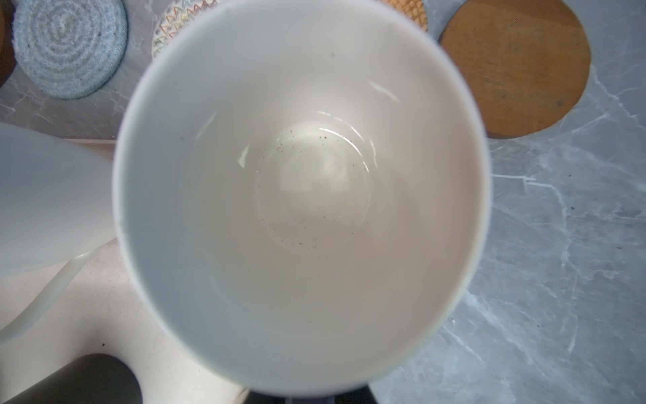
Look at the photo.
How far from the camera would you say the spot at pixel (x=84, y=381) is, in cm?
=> 16.8 cm
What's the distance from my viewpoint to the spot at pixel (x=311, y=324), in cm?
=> 7.6 cm
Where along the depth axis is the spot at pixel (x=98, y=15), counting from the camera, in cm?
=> 19.8 cm
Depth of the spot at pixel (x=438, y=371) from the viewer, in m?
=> 0.179 m
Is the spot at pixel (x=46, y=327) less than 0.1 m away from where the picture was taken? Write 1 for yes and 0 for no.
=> 0
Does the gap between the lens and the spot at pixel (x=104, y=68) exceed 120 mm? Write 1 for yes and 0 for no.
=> 1
